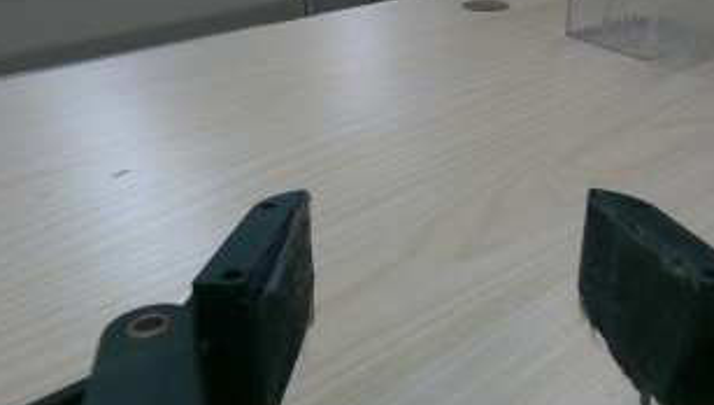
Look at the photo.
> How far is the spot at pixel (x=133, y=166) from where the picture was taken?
Roughly 26.0 cm
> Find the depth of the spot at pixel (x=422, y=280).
Roughly 17.8 cm
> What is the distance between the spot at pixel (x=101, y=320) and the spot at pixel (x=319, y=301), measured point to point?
Roughly 7.2 cm
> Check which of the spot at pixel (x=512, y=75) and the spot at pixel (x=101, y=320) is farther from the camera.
The spot at pixel (x=512, y=75)
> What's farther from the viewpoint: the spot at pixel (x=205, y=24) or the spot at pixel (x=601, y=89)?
The spot at pixel (x=205, y=24)
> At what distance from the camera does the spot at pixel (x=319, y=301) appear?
Roughly 17.5 cm
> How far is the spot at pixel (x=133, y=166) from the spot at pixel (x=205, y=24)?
Roughly 135.1 cm
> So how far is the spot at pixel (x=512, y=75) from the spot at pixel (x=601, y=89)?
Roughly 5.8 cm
